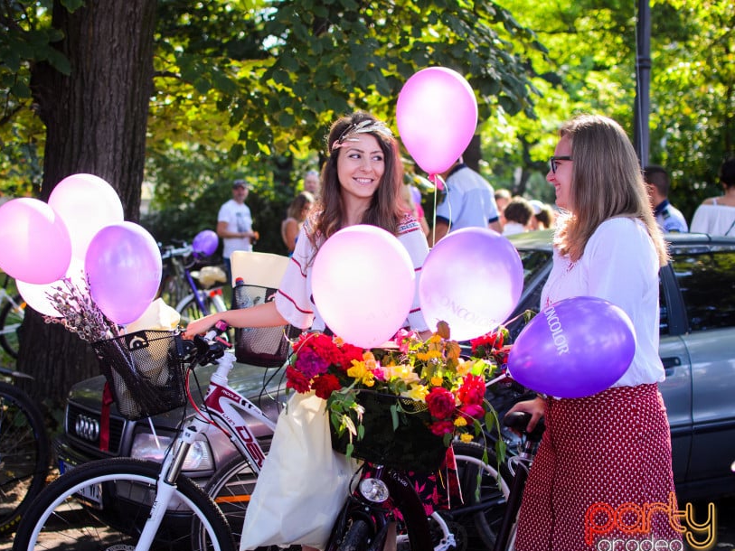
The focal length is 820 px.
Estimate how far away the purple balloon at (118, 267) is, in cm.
302.5
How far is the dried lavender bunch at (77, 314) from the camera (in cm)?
315.4
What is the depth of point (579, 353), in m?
2.354
